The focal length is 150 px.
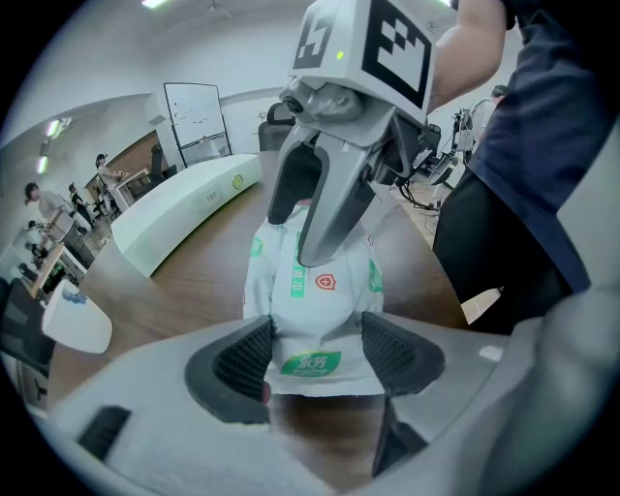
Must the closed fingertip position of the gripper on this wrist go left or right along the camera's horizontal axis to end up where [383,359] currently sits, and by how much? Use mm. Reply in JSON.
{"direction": "right", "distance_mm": 30}

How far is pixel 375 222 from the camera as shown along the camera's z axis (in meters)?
0.233

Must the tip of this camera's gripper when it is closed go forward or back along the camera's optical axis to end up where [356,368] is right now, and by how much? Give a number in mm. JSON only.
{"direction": "back", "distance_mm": 23}

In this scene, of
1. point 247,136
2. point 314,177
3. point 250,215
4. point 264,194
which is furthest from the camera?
point 247,136

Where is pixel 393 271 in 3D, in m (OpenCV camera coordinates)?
(0.096, 0.032, 0.166)

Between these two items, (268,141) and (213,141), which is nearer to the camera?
(268,141)

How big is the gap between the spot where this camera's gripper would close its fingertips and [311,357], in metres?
0.037

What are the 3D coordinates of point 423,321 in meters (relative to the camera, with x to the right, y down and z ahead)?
(0.112, 0.079, 0.122)

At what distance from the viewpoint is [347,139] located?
77mm

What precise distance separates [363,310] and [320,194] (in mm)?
99

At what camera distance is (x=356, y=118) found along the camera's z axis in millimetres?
71

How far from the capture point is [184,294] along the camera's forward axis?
0.139m

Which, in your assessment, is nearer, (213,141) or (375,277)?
(375,277)

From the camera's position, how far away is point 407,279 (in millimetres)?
157

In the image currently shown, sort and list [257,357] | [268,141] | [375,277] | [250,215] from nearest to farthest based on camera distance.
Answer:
[257,357]
[375,277]
[250,215]
[268,141]

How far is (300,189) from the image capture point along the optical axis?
169 millimetres

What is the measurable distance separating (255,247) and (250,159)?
0.267 metres

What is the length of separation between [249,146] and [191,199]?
330.7cm

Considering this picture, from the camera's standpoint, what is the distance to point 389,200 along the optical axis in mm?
290

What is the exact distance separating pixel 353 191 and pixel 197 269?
209 millimetres

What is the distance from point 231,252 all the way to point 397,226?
26.1 cm

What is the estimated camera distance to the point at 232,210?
0.844 ft

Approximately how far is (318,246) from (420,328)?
0.255ft

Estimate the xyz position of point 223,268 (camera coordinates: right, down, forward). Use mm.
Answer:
(-117, 30, 167)

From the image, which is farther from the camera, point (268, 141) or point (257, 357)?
point (268, 141)

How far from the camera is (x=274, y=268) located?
129 millimetres

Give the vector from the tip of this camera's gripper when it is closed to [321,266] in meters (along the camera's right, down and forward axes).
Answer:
(-0.003, -0.035, 0.014)
